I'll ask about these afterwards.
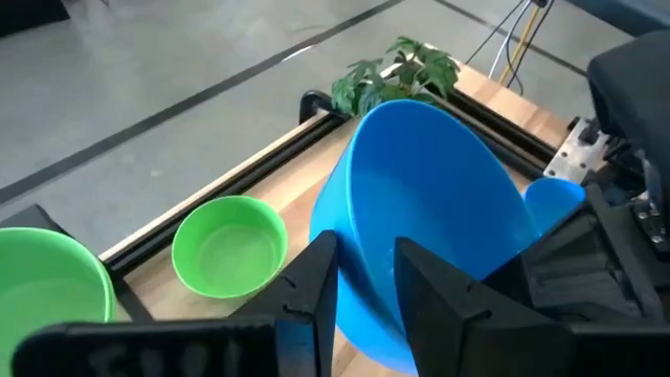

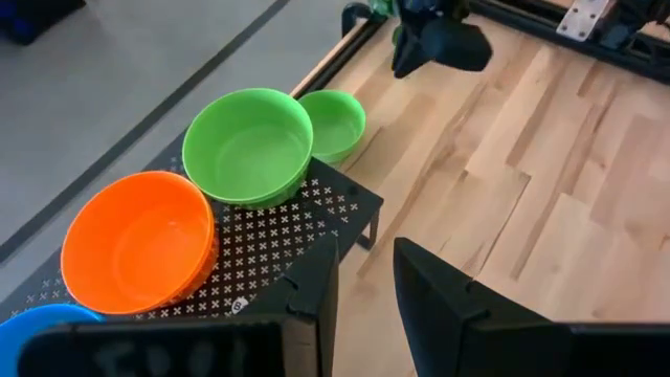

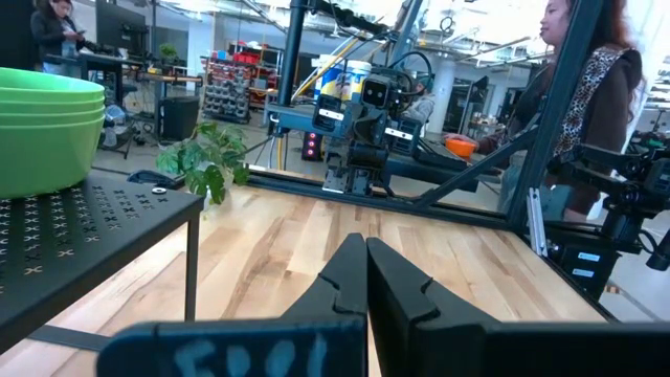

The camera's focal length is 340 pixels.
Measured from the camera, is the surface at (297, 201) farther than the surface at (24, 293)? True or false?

True

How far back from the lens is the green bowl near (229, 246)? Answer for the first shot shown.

39.9 cm or so.

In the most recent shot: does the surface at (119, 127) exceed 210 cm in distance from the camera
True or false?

True

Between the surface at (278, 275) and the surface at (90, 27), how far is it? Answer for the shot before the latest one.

The distance is about 247.3 cm.

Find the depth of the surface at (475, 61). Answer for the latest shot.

Depth: 429.3 cm.

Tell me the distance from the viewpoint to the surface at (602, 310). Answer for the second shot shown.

It's 41.3 cm away.

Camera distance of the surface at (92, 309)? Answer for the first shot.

19.7 cm.

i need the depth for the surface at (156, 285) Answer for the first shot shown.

37.0 cm.

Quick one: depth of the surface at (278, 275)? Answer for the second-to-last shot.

Somewhere near 30.2 cm.

